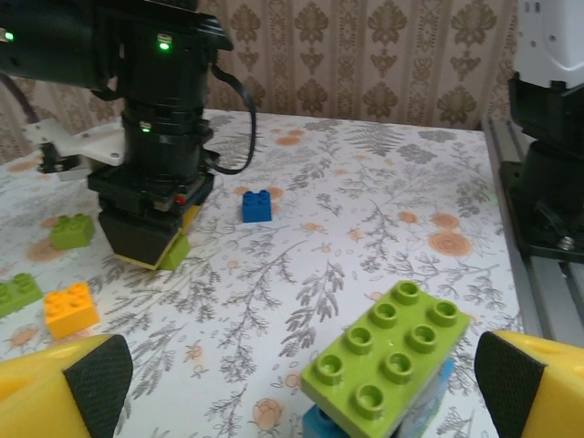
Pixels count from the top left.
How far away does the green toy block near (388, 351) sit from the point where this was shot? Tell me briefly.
The green toy block near (388, 351) sits about 125 millimeters away.

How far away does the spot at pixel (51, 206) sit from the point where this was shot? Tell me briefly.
The camera is 433 millimeters from the spot at pixel (51, 206).

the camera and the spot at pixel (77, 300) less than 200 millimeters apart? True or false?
False

